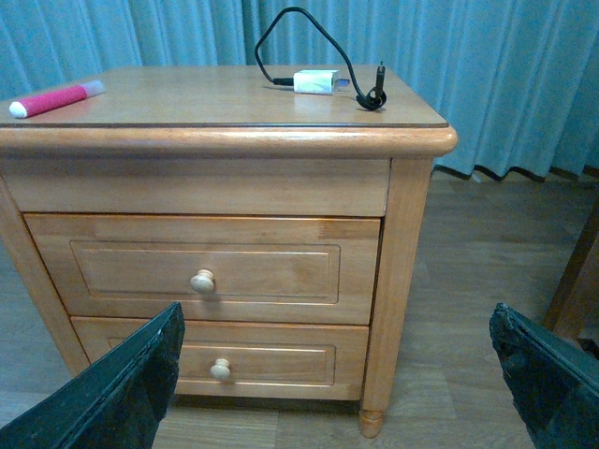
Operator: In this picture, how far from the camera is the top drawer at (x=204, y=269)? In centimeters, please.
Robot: 41
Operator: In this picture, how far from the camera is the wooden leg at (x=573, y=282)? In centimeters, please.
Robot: 61
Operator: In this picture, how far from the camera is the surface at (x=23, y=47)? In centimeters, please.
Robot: 118
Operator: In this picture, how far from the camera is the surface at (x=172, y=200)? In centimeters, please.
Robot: 37
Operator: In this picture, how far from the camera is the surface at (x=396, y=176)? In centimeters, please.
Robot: 34
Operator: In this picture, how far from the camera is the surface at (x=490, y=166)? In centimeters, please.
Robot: 139
